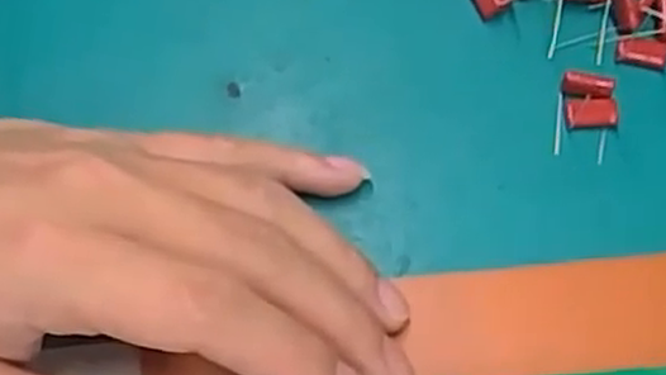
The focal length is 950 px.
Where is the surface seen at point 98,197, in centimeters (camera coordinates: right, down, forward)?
(-5.8, 0.2, 23.1)

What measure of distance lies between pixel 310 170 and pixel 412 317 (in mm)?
52

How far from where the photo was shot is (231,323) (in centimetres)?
21.9

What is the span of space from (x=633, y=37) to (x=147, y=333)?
0.592ft

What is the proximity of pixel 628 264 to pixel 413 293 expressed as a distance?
6.3cm

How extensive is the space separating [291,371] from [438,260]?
7.1 centimetres

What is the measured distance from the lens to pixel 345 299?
0.822 feet

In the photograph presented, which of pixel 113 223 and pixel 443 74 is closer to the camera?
pixel 113 223

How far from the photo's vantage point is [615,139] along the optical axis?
0.29m

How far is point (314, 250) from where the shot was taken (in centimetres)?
25.1

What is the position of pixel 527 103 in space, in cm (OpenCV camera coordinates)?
(6.2, -2.7, 30.1)

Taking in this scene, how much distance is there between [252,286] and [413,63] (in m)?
0.12

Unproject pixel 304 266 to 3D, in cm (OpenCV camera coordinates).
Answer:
(-0.7, 2.0, 24.5)

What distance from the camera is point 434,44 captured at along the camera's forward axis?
0.32 meters

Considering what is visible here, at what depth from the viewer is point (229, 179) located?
0.25 m

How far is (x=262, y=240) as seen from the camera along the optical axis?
241mm

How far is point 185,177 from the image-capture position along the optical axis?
250 millimetres

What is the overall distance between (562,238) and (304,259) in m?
0.08

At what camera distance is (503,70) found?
30.6 cm
